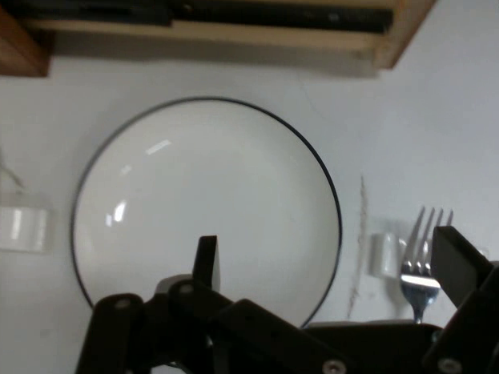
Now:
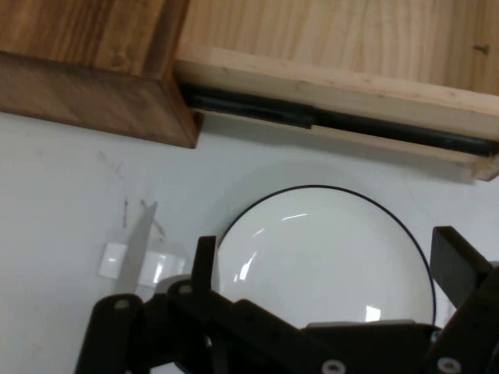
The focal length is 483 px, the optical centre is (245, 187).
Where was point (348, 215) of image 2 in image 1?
[237, 129]
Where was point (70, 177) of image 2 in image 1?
out of view
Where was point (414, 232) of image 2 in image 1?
[317, 141]
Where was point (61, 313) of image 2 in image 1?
out of view
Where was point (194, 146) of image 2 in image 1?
[44, 75]
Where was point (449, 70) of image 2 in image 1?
out of view
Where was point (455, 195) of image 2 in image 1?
[358, 93]
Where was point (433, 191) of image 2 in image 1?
[334, 92]
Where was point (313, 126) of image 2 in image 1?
[174, 23]
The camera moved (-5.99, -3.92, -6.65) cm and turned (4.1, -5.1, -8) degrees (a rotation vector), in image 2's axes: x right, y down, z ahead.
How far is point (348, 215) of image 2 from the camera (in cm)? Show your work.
Match in image 1: (237, 129)
Lens distortion: small
With the camera's turn undone = (237, 129) rotated by (-4.1, 5.1, 8) degrees = (286, 166)
Shift in x = 286 - 348 = -62 px
Pixels from centre = 286 - 245 = 41 px
Depth = (focal length * move right - pixels from centre * move ahead) / shift = (483 * (-5.99) - 41 * (-6.65)) / (-62) = (-2893.17 - (-272.65)) / (-62) = -2620.52 / (-62) = 42.3 cm
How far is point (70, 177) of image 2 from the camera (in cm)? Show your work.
Match in image 1: out of view, so can't triangulate
Depth by eye ≈ 46.6 cm
